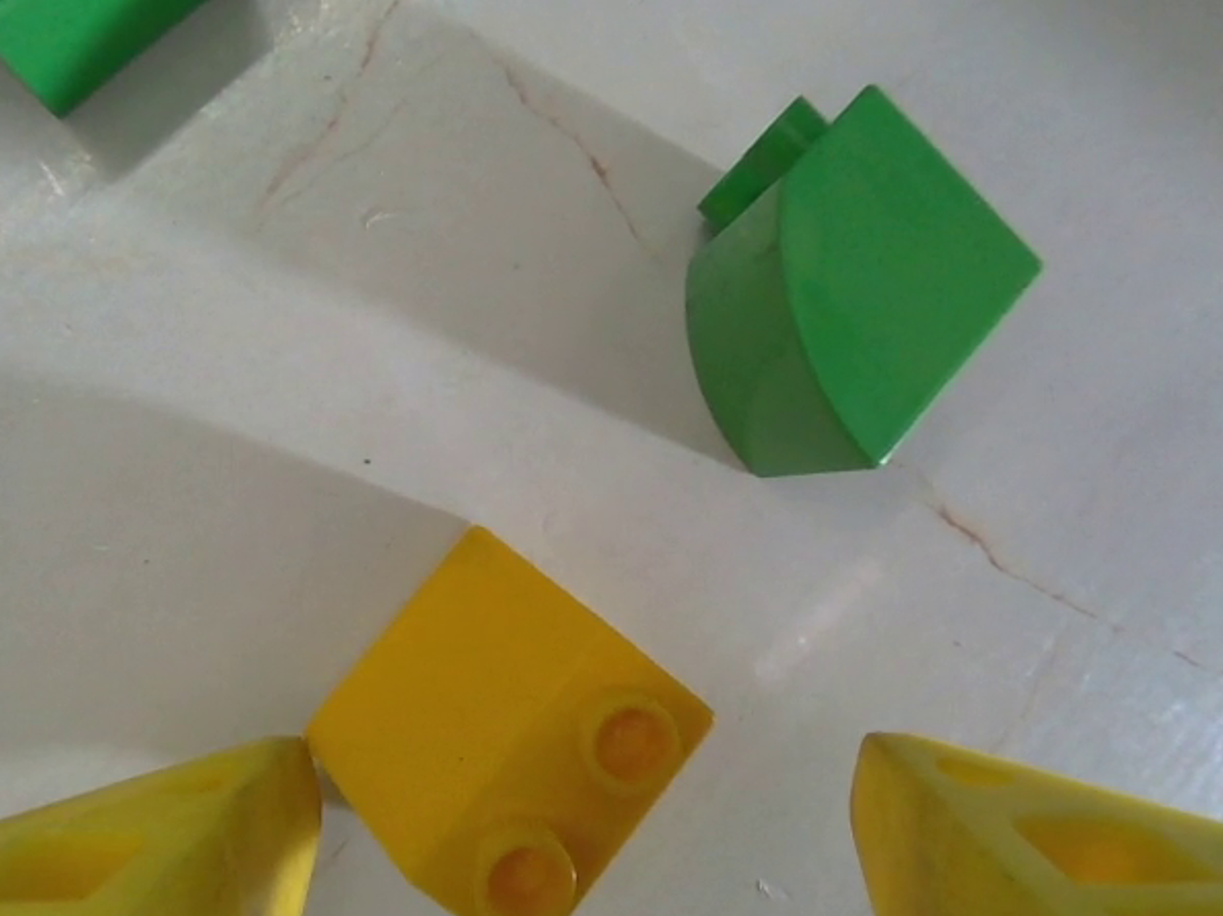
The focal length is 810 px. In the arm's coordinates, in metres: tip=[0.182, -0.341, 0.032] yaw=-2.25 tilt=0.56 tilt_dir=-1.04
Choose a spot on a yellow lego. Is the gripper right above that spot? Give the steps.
Yellow lego: pixel (503, 735)
Going straight down, the gripper lands at: (585, 777)
Offset right in the picture ~ -0.011 m
Offset up in the picture ~ 0.008 m
Picture right, in the arm's axes = (cos(yaw), sin(yaw)) = (cos(-2.25), sin(-2.25)) = (-0.628, -0.778)
Picture up, in the arm's axes = (-sin(yaw), cos(yaw)) = (0.778, -0.628)
Move = offset right * picture right + offset up * picture up = -0.011 * (-0.628, -0.778) + 0.008 * (0.778, -0.628) = (0.013, 0.004) m
Goal = tip + move = (0.182, -0.341) + (0.013, 0.004) = (0.195, -0.337) m
Distance to move = sqrt(0.013**2 + 0.004**2) = 0.014 m
Lined up (within 0.02 m)? 0.014 < 0.02, so yes
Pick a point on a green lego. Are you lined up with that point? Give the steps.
Green lego: pixel (855, 272)
Going straight down, the gripper lands at: (585, 777)
Offset right in the picture ~ 0.026 m
Offset up in the picture ~ 0.055 m
Picture right, in the arm's axes = (cos(yaw), sin(yaw)) = (cos(-2.25), sin(-2.25)) = (-0.628, -0.778)
Picture up, in the arm's axes = (-sin(yaw), cos(yaw)) = (0.778, -0.628)
Move = offset right * picture right + offset up * picture up = 0.026 * (-0.628, -0.778) + 0.055 * (0.778, -0.628) = (0.026, -0.055) m
Goal = tip + move = (0.182, -0.341) + (0.026, -0.055) = (0.208, -0.396) m
Distance to move = sqrt(0.026**2 + (-0.055)**2) = 0.061 m
Lined up (within 0.02 m)? 0.061 >= 0.02, so no
